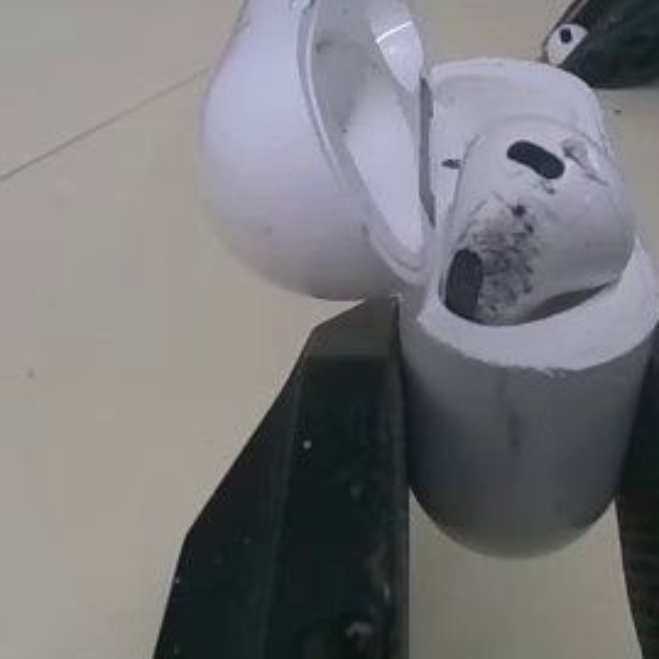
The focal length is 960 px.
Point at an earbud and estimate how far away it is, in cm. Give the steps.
Position in the image: (540, 224)
Endpoints: (537, 118), (537, 317)
Size in pixels = 317 - 118 = 199 px
Physical size: about 1.6 cm
Depth = focal length * physical size / size in pixels = 960 * 1.6 / 199 = 7.7 cm
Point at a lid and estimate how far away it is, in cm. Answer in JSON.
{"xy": [317, 96], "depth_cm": 7.2}
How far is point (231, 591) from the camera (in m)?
0.062
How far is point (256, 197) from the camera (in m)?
0.072
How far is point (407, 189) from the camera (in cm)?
7.5
